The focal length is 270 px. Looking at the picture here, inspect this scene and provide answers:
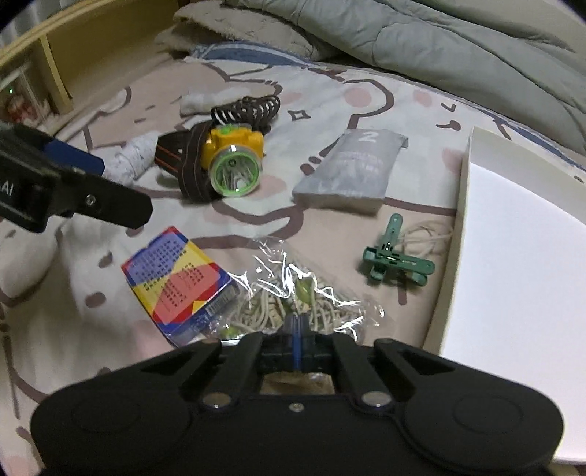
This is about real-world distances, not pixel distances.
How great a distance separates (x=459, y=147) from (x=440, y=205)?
0.434ft

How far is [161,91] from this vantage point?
419 millimetres

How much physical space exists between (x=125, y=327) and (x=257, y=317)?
4.40 inches

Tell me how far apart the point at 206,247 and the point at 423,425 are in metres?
0.205

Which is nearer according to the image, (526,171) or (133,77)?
(526,171)

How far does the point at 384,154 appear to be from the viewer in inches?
10.01

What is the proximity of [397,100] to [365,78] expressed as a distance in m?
0.076

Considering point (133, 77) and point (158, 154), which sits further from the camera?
point (133, 77)

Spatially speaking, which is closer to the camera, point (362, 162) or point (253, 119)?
point (362, 162)

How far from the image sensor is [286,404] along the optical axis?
0.055 metres

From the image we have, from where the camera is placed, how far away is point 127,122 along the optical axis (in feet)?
1.169

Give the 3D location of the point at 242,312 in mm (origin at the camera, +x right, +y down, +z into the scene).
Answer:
(-35, 35, 162)

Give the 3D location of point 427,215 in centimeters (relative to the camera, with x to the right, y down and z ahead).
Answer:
(12.1, -3.7, 23.6)

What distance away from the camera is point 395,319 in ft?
0.587

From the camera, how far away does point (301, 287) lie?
0.161 meters

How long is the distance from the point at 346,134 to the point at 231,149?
0.152 metres

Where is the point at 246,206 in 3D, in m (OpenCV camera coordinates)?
(-0.048, -0.043, 0.243)

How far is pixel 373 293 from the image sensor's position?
191 millimetres

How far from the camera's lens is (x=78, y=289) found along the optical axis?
19.0cm

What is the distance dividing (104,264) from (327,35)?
621mm

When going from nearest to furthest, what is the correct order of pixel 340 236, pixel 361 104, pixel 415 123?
pixel 340 236 < pixel 415 123 < pixel 361 104

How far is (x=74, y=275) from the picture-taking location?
0.198 meters

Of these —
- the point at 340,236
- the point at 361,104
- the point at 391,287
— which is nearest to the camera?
the point at 391,287
